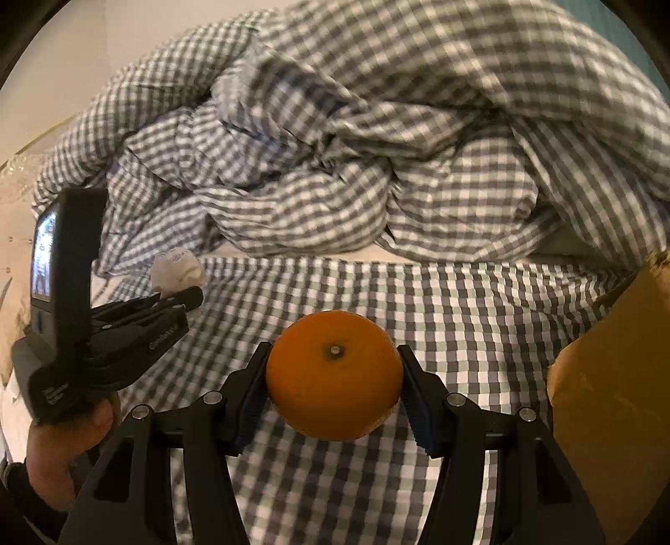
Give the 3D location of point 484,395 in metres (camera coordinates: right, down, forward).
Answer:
(0.120, 0.092, 0.169)

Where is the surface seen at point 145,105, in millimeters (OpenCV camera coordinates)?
(-275, -256, 233)

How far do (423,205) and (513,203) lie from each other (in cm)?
10.0

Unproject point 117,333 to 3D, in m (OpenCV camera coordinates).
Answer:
(-0.121, 0.029, 0.104)

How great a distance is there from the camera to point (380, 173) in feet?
0.874

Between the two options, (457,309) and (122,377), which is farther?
(457,309)

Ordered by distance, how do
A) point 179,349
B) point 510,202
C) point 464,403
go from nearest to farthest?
point 464,403
point 510,202
point 179,349

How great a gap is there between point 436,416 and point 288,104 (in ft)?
0.887

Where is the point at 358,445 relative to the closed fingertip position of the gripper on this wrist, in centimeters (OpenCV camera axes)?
(1.6, 8.4, 3.5)

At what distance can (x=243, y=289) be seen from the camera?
300 millimetres

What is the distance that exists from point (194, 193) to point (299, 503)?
400 millimetres

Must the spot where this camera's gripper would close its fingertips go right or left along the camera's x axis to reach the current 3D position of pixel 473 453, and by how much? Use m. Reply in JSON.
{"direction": "right", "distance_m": 0.035}

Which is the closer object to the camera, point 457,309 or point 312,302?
point 457,309

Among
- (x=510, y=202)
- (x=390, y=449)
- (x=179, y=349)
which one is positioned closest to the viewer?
(x=390, y=449)

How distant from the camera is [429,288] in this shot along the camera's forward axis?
0.255 m

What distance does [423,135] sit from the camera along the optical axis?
0.679 ft

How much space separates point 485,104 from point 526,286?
194 mm

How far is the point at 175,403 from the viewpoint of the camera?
0.199 metres

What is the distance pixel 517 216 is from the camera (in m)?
0.213

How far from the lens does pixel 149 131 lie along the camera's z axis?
0.900 feet

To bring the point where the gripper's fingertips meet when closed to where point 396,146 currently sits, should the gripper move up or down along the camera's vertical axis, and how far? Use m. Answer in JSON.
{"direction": "up", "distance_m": 0.169}

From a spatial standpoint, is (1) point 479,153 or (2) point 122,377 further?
(1) point 479,153

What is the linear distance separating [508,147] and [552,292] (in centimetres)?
16.0

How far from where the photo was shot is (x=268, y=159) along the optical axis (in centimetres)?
28.5

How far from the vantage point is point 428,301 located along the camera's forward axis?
0.807 ft

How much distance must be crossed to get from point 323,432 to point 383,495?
0.361ft

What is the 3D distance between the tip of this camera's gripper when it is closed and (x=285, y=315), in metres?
0.150
